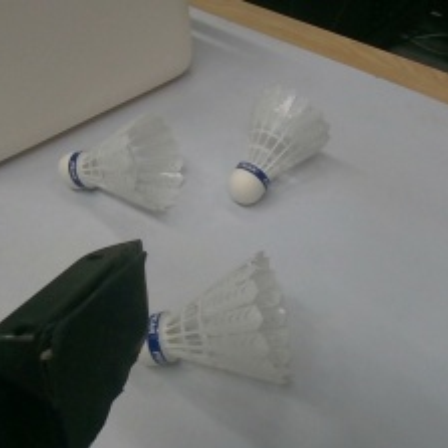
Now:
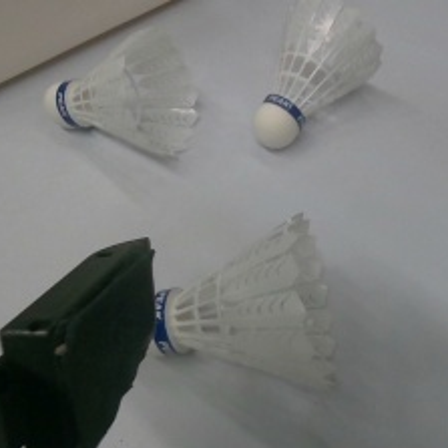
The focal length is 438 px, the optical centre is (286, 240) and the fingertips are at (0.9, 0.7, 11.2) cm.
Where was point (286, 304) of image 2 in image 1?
[249, 314]
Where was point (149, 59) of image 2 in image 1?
[145, 135]
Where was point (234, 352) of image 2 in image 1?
[211, 355]
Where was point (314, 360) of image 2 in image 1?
[273, 363]
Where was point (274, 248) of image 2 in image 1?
[240, 275]
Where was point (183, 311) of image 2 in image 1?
[172, 327]
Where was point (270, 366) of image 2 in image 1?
[238, 365]
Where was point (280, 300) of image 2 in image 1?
[244, 312]
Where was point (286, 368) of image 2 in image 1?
[250, 365]
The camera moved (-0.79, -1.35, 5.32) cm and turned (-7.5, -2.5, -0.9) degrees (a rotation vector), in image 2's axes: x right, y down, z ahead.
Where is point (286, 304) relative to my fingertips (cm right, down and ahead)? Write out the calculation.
Same point in image 1: (249, 314)
Lens distortion: small
With the camera's turn undone = (249, 314) rotated by (7.5, 2.5, 0.9) degrees = (268, 255)
Shift in y = 255 - 304 = -49 px
Pixels from centre = 255 - 240 = 15 px
Depth = (focal length * move down - pixels from centre * move ahead) / shift = (438 * (-1.35) - 15 * 5.32) / (-49) = (-591.3 - 79.8) / (-49) = -671.1 / (-49) = 13.7 cm
Right of the camera = (x - centre x) * depth / focal length = (286 - 286) * 13.7 / 438 = 0.0 cm
Down from the camera = (y - centre y) * depth / focal length = (304 - 240) * 13.7 / 438 = 2.0 cm
From the fingertips = (right, down, depth) - fingertips = (0.0, 2.0, 13.7) - (0.9, 0.7, 11.2) = (-0.9, 1.3, 2.5) cm
Between the fingers? no
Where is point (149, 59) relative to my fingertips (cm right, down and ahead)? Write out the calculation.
Same point in image 1: (145, 135)
Lens distortion: small
With the camera's turn undone = (145, 135) rotated by (7.5, 2.5, 0.9) degrees = (163, 72)
Shift in x = 163 - 149 = 14 px
Pixels from centre = 163 - 286 = -123 px
Depth = (focal length * move right - pixels from centre * move ahead) / shift = (438 * (-0.79) - (-123) * 5.32) / 14 = (-346.02 - (-654.36)) / 14 = 308.34 / 14 = 22.0 cm
Right of the camera = (x - centre x) * depth / focal length = (149 - 286) * 22.0 / 438 = -6.9 cm
Down from the camera = (y - centre y) * depth / focal length = (59 - 240) * 22.0 / 438 = -9.1 cm
From the fingertips = (right, down, depth) - fingertips = (-6.9, -9.1, 22.0) - (0.9, 0.7, 11.2) = (-7.8, -9.8, 10.8) cm
Between the fingers? no
